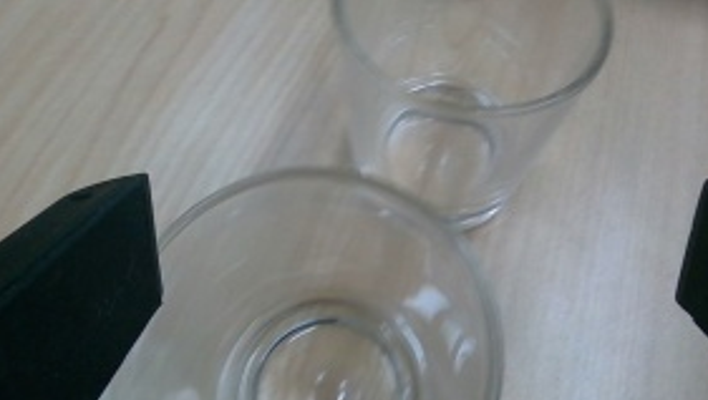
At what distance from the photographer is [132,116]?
22.8cm

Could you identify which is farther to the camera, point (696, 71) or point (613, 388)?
point (696, 71)

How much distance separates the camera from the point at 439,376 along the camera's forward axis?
0.18 metres

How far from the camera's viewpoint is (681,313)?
0.19 m

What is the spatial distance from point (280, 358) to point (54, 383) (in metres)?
0.12

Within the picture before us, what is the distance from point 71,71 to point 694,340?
0.874 feet

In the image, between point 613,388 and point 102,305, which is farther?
point 613,388

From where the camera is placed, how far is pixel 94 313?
0.245 feet

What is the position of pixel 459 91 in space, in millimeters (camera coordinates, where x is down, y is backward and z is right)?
(-46, -229, 45)

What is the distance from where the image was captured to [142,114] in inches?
8.98

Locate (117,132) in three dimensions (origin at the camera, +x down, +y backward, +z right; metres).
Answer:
(-0.028, -0.225, -0.097)

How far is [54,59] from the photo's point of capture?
0.24m

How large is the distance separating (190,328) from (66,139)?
98 mm

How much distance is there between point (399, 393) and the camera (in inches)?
6.97

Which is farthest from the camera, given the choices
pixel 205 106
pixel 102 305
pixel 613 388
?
pixel 205 106

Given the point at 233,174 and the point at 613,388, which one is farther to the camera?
the point at 233,174

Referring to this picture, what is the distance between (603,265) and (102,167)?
194mm

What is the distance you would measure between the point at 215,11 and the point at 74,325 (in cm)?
21.2

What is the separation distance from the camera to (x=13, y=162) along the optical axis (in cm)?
21.9

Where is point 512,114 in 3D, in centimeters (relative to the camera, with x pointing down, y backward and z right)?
(-2.2, -13.9, 4.1)

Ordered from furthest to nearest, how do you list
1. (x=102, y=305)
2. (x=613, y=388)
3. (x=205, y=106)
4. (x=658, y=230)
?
(x=205, y=106) → (x=658, y=230) → (x=613, y=388) → (x=102, y=305)

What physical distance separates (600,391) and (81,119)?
8.72 inches

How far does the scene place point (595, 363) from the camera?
18.2 centimetres
